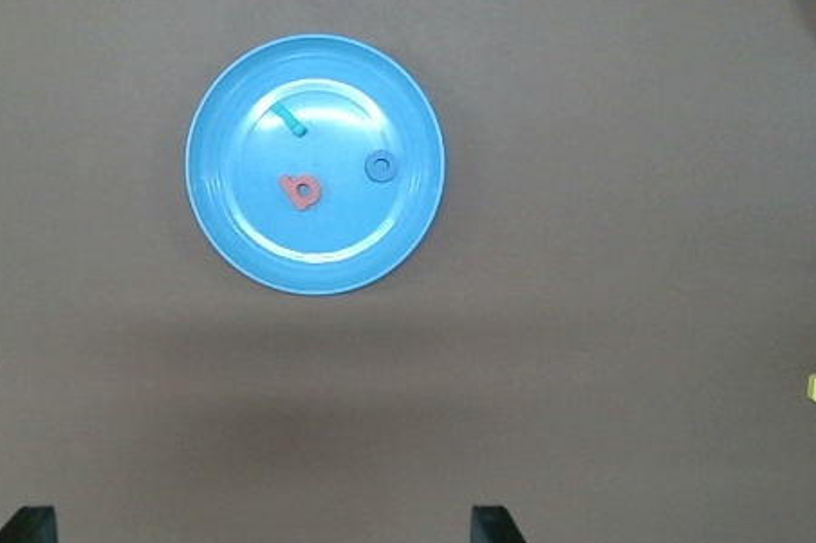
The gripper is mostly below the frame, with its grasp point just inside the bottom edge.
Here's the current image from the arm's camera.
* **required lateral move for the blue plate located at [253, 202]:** Left
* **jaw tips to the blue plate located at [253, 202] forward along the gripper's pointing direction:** 39.8 cm
